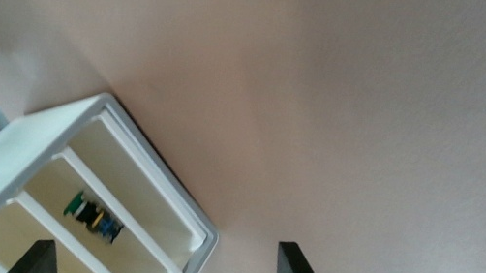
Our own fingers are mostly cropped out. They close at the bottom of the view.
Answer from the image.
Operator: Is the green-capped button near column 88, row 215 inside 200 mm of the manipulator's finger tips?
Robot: no
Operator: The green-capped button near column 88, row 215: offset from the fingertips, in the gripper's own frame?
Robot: left 129 mm; down 96 mm; forward 335 mm
